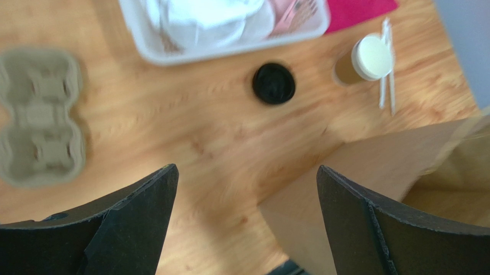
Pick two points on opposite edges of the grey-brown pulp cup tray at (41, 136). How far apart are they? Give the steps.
Real size ≈ 21.1 cm
Edges: (42, 48), (42, 185)
Size in pixels = 185 - 48 = 137 px
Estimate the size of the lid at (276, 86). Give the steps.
Real size ≈ 8.8 cm
Edges: (258, 69), (289, 99)
Size in pixels = √((289 - 258)² + (99 - 69)²) = 43 px
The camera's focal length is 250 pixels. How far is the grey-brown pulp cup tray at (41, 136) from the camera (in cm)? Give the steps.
Depth = focal length × real size / size in pixels = 250 × 21.1 / 137 = 38.5 cm
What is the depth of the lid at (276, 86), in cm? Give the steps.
Depth = focal length × real size / size in pixels = 250 × 8.8 / 43 = 51.2 cm
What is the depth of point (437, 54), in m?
0.693
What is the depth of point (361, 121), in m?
0.594
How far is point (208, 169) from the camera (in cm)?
48.0
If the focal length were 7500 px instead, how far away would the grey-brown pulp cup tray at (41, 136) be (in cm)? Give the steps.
Depth = focal length × real size / size in pixels = 7500 × 21.1 / 137 = 1155.1 cm
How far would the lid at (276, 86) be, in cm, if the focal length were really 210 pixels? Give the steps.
Depth = focal length × real size / size in pixels = 210 × 8.8 / 43 = 43.0 cm
